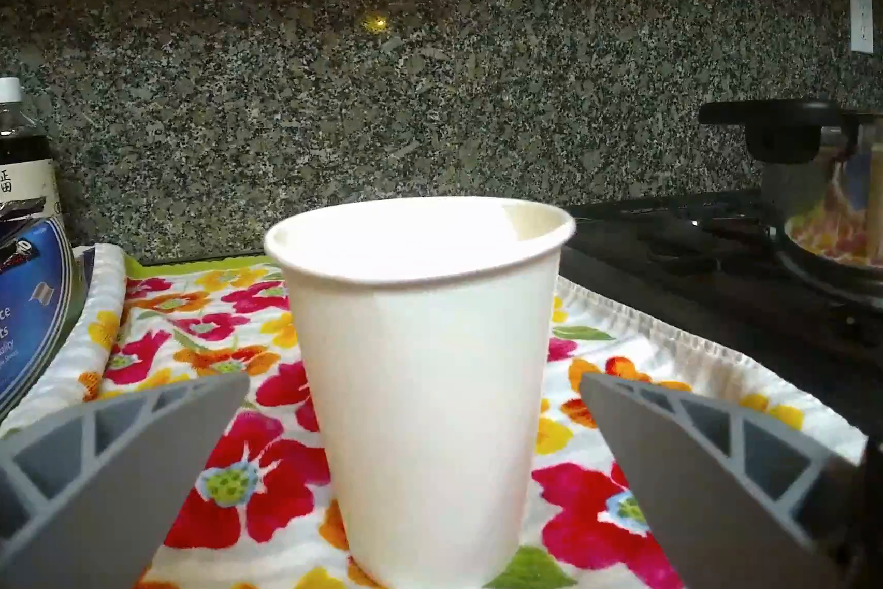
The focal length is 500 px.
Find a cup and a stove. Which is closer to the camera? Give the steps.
Cup: at (420, 300), depth ~ 10.5 cm
Stove: at (650, 246), depth ~ 42.6 cm
Depths: 10.5 < 42.6
Answer: cup
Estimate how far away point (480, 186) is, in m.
0.62
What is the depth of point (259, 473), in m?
0.19
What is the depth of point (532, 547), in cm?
15.2
